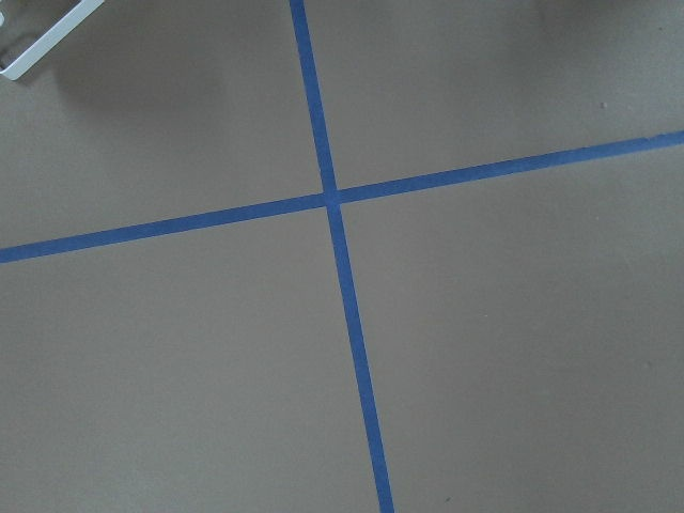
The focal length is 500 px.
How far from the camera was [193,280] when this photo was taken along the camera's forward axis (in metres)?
0.345

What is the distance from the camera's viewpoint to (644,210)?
13.91 inches

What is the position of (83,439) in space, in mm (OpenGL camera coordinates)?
(-179, -125, -344)

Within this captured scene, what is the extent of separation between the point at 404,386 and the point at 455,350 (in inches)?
1.75

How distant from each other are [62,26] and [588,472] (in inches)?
18.87

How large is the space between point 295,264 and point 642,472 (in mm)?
291

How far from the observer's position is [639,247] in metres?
0.354

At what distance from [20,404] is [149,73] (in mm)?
245

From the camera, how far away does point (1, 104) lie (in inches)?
13.33

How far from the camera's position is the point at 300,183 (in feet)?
1.135

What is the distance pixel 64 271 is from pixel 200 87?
0.158 m

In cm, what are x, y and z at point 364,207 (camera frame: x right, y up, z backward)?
(1.6, 3.6, -34.8)

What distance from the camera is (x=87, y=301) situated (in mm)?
342

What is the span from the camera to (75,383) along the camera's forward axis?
34.3cm

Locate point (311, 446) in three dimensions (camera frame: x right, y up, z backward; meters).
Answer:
(-0.022, -0.131, -0.349)

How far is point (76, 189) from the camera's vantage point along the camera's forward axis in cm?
34.1

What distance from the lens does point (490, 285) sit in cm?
35.1

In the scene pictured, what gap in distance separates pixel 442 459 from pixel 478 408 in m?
0.043
